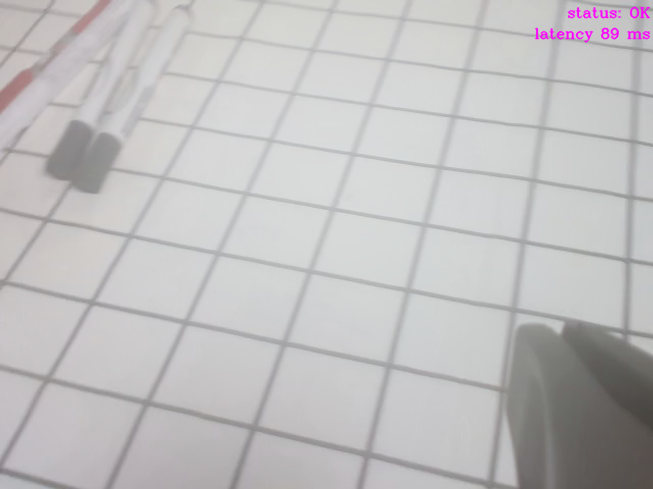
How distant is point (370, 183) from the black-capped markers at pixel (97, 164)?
about 0.145 metres
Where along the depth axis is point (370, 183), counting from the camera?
about 0.320 metres
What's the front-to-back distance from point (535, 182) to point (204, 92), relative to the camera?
about 0.051 metres
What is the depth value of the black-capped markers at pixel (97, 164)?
about 0.329 metres
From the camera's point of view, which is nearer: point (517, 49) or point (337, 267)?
point (337, 267)
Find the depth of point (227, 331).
about 0.275 metres
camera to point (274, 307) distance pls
about 0.281 metres
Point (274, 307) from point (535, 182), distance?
about 0.147 metres
